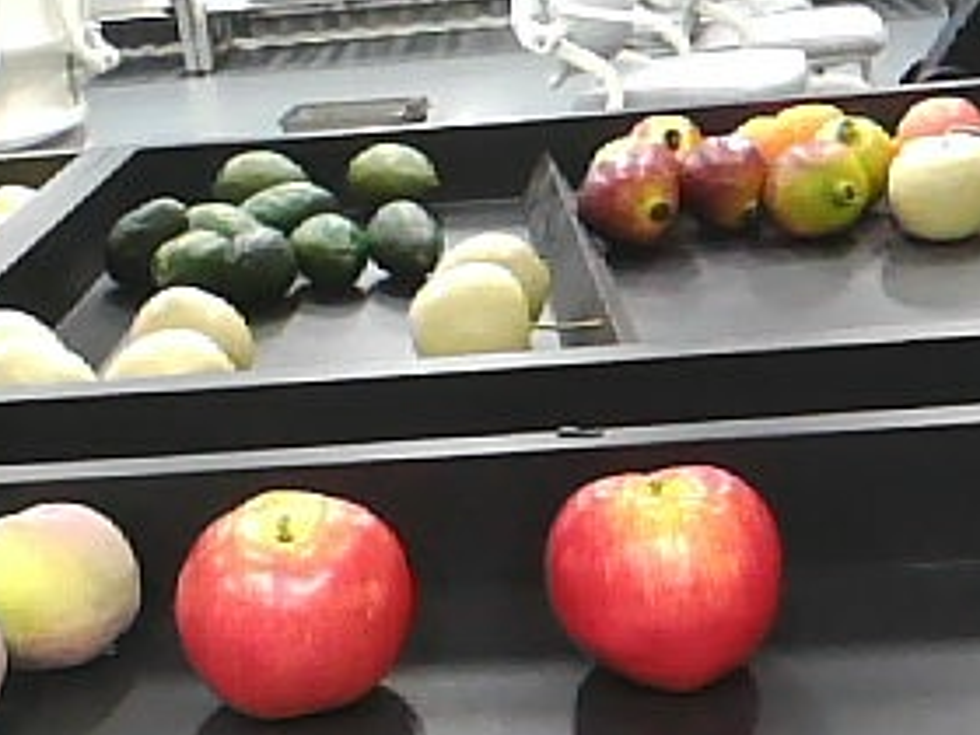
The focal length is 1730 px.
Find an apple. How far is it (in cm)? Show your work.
Position in the image: (295, 593)
Edges: (176, 605), (414, 605)
Apparent size = 414 − 176 = 238 px
Real size ≈ 9.9 cm
Depth = focal length × real size ÷ apparent size = 1730 × 9.9 ÷ 238 = 72.0 cm
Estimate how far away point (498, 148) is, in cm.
159.3
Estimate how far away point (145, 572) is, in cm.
83.6
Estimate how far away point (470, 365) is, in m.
0.924
